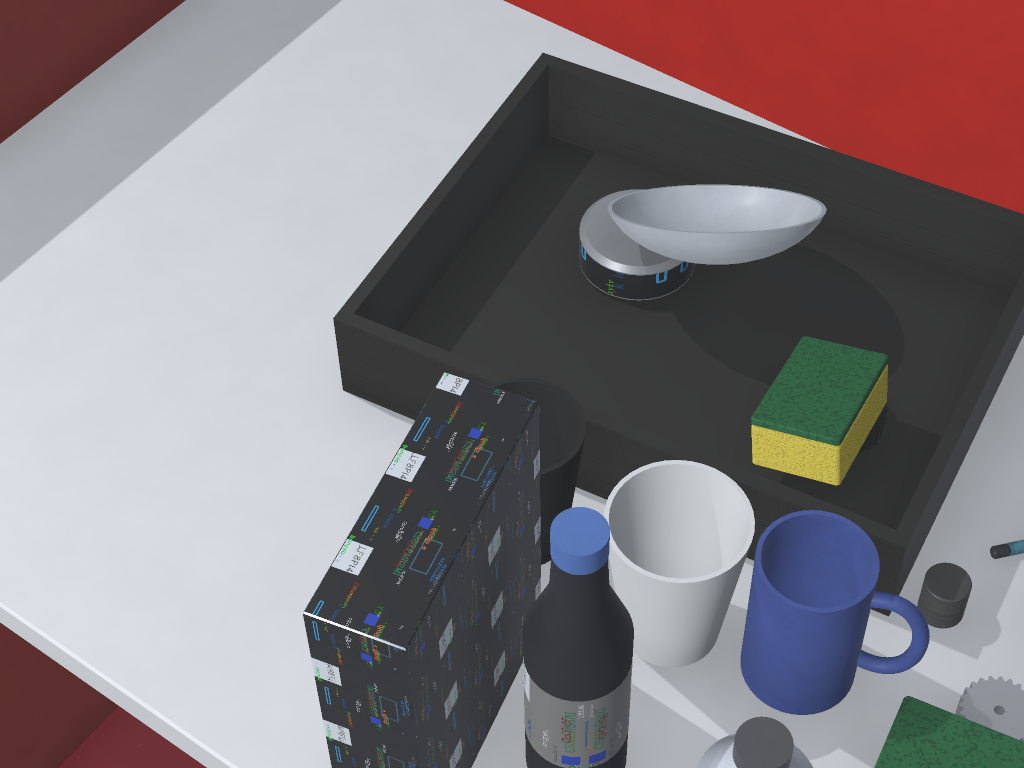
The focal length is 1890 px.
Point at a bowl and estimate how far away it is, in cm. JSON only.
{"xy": [716, 216], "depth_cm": 135.3}
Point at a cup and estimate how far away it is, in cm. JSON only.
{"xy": [680, 542], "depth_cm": 116.6}
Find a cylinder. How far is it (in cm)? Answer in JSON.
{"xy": [944, 595], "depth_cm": 115.3}
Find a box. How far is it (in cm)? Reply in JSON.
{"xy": [433, 587], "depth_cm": 93.7}
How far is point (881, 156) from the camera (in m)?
1.618
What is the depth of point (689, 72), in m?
1.695
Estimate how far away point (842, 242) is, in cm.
138.4
